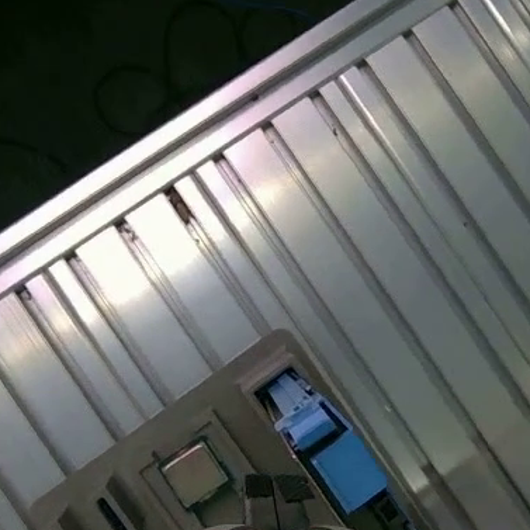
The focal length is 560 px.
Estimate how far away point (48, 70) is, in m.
1.192
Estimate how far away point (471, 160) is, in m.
0.389
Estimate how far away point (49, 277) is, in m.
0.376
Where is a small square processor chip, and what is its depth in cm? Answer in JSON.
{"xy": [194, 473], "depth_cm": 35.2}
